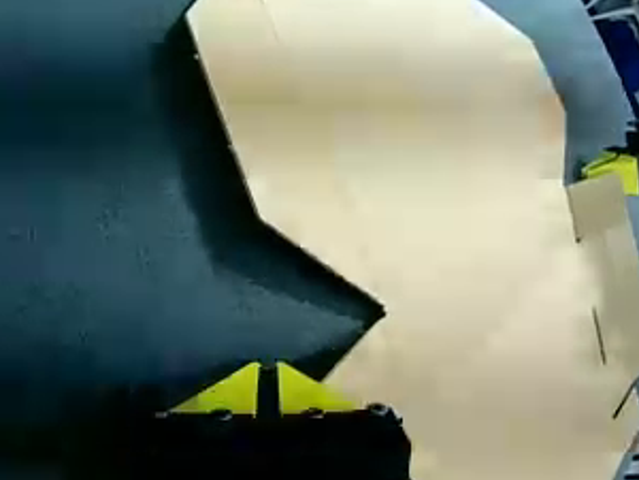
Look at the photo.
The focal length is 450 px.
Input: Which sits in front relative to the camera, pixel (529, 133) or the cardboard at (435, 150)?
[1] pixel (529, 133)
[2] the cardboard at (435, 150)
Output: [2] the cardboard at (435, 150)
Input: Which sits in front relative to the camera, pixel (288, 86) or pixel (199, 265)?
[1] pixel (288, 86)
[2] pixel (199, 265)
Output: [2] pixel (199, 265)
Input: Which sits in front relative to the camera, pixel (86, 165) or pixel (527, 9)?
[1] pixel (86, 165)
[2] pixel (527, 9)
Output: [1] pixel (86, 165)
Input: Give me the depth of pixel (324, 152).
[1] 13.9 cm
[2] 22.4 cm
[3] 8.6 cm
Output: [1] 13.9 cm
Input: What distance is pixel (422, 459) from the camera at?
[1] 7.5 cm
[2] 14.0 cm
[3] 4.0 cm
[4] 26.1 cm
Output: [2] 14.0 cm
Input: From pixel (527, 9), how far is the cardboard at (435, 150)?
[1] 55.4 cm
[2] 26.1 cm
[3] 5.8 cm
[4] 12.3 cm
Output: [2] 26.1 cm
